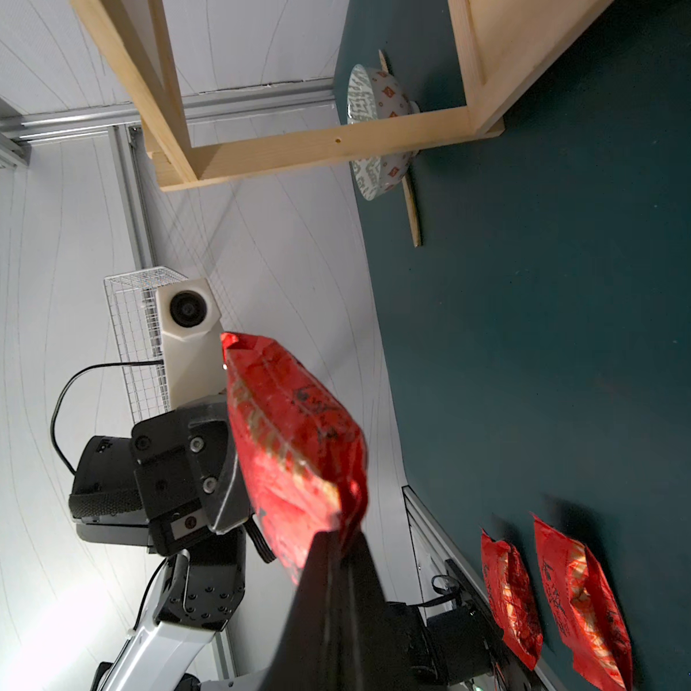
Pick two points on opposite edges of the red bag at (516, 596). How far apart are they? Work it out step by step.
True size ≈ 4.1 cm
Endpoints: (488, 604), (532, 593)
Size in the image = √((532 - 488)² + (604 - 593)²) = 45 px
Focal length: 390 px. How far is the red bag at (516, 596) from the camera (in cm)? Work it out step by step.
Distance = focal length × true size / size in the image = 390 × 4.1 / 45 = 35.5 cm
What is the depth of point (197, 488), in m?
0.204
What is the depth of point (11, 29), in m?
0.492
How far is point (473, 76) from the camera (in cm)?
24.6
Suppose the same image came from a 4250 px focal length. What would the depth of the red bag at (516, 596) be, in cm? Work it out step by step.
Distance = focal length × true size / size in the image = 4250 × 4.1 / 45 = 387.2 cm
